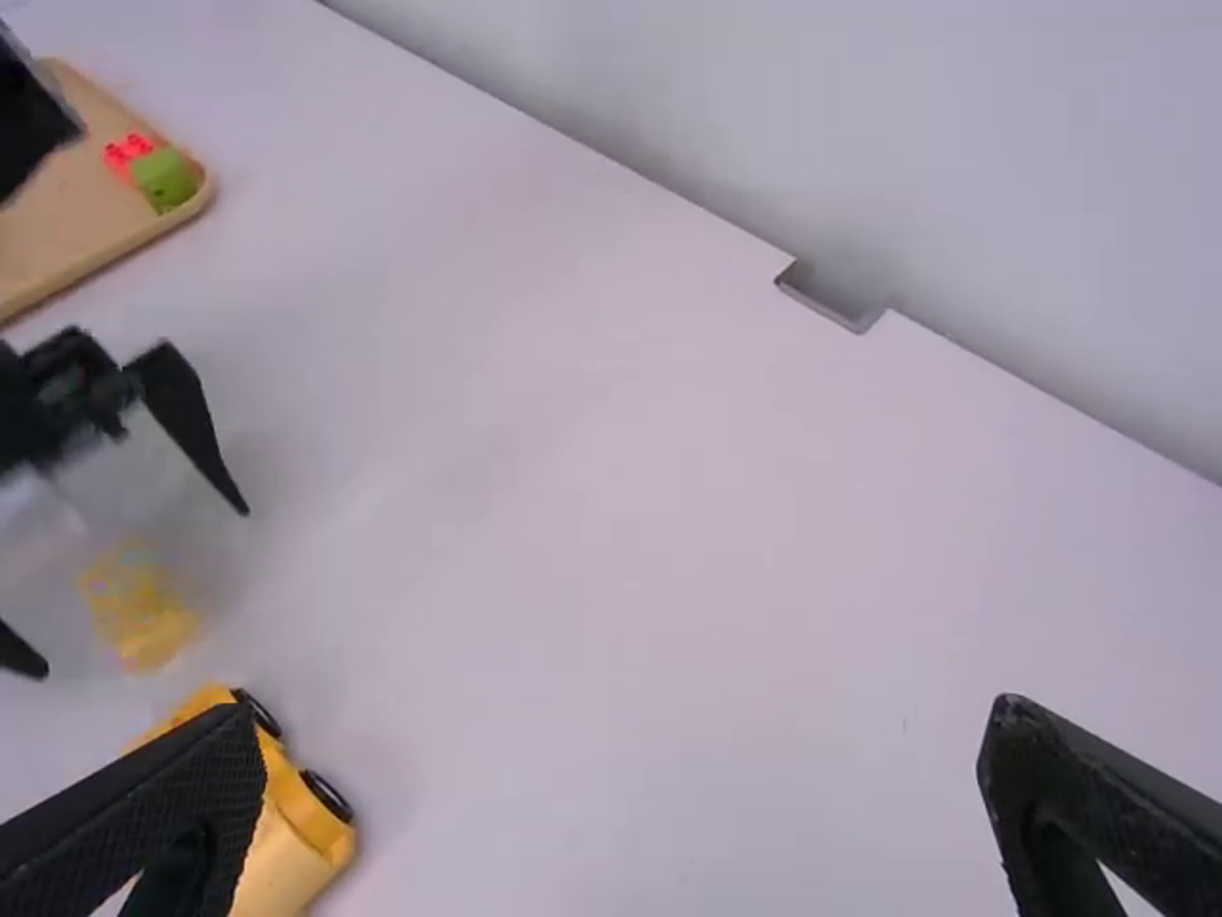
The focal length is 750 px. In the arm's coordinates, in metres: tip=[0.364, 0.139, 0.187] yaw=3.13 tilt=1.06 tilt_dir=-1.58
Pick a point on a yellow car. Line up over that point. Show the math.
Yellow car: pixel (302, 845)
Going straight down, the gripper lands at: (627, 902)
Gap right in the picture ≈ -0.114 m
Gap up in the picture ≈ 0.015 m
Picture right, in the arm's axes = (cos(yaw), sin(yaw)) = (cos(3.13), sin(3.13)) = (-1.000, 0.012)
Picture up, in the arm's axes = (-sin(yaw), cos(yaw)) = (-0.012, -1.000)
Move = gap right * picture right + gap up * picture up = -0.114 * (-1.000, 0.012) + 0.015 * (-0.012, -1.000) = (0.114, -0.016) m
New position = tip + move = (0.364, 0.139) + (0.114, -0.016) = (0.478, 0.123) m
Length of the move = sqrt(0.114^2 + (-0.016)^2) = 0.115 m
Already lined up (within 0.02 m)? 0.115 >= 0.02, so no
